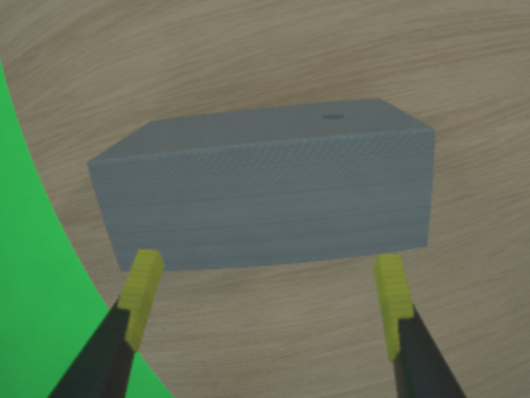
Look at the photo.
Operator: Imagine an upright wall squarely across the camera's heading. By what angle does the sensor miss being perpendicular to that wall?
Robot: approx. 25°
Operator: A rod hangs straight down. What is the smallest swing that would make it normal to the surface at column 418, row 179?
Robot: approx. 0°
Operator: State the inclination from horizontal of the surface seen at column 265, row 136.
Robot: approx. 89°
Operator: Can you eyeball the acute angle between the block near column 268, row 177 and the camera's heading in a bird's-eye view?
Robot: approx. 78°
